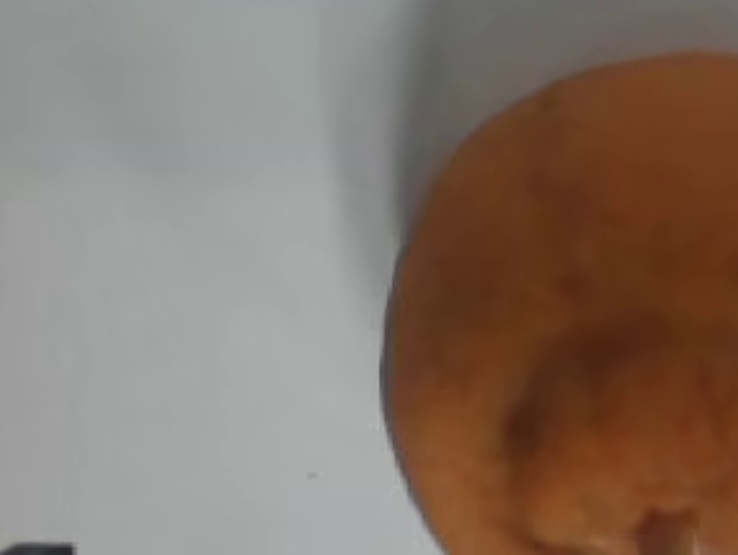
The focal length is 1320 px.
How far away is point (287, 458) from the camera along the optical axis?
23.1cm

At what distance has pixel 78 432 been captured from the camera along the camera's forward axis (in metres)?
0.238

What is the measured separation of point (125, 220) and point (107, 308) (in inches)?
0.63

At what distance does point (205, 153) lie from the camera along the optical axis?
21.9cm

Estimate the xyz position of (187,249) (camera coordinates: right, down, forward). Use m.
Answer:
(-0.030, -0.005, 0.224)

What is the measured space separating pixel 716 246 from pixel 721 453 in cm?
2.4

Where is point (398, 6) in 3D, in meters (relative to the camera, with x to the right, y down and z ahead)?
(0.005, -0.042, 0.205)

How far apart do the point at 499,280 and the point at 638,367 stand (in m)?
0.020

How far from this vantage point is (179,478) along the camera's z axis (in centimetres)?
23.7

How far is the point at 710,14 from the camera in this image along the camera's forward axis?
7.63 inches

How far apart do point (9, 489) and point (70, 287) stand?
0.133 feet

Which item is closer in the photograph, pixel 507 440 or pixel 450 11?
pixel 507 440

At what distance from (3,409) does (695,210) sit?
0.138m

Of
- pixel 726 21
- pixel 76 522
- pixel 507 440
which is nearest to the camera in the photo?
pixel 507 440

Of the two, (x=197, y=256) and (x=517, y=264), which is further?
(x=197, y=256)

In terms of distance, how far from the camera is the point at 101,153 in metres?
0.223

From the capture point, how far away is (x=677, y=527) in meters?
0.149

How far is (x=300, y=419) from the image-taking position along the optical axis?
0.228 meters

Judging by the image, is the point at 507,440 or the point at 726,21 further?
the point at 726,21

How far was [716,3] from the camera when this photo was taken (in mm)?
193

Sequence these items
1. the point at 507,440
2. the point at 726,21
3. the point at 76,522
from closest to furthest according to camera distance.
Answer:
the point at 507,440
the point at 726,21
the point at 76,522

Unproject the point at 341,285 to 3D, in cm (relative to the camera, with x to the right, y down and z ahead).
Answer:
(-0.4, 0.1, 22.0)
